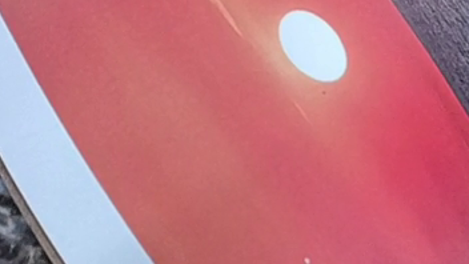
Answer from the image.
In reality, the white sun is 27 millimeters wide.
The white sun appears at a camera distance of 145 millimeters.
